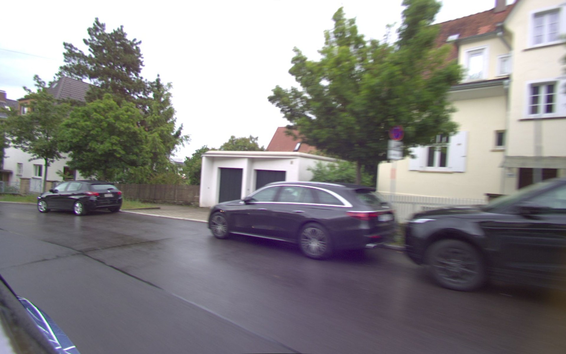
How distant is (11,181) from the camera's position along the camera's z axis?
3002 cm

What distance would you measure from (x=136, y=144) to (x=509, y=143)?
1727cm

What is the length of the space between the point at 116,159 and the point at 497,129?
18367 mm

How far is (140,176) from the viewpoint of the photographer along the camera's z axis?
21.1 m

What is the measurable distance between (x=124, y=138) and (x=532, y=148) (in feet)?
58.2

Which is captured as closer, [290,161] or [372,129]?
[372,129]

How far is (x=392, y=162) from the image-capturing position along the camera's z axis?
823cm

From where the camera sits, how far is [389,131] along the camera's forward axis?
787cm

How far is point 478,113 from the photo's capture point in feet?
38.1

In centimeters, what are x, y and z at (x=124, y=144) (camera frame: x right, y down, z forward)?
(-858, -169, 1638)

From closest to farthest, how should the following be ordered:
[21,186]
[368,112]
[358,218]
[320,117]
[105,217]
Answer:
[358,218] → [368,112] → [320,117] → [105,217] → [21,186]

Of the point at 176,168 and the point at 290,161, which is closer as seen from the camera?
the point at 290,161

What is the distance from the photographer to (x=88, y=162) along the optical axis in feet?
51.9

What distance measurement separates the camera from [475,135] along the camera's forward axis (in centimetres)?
1166

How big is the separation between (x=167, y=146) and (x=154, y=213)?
9914 mm

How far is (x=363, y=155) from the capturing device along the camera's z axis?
317 inches

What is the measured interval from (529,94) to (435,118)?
585cm

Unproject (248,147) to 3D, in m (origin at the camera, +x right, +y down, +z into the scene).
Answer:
(-1.99, -1.81, 19.41)

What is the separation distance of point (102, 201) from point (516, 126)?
16.2 m

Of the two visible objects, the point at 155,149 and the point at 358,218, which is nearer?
the point at 358,218

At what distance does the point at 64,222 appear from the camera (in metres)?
10.8

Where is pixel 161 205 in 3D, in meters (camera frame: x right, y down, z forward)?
(-7.60, 1.83, 19.02)

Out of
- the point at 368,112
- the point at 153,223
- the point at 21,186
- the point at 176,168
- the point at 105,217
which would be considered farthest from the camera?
the point at 21,186
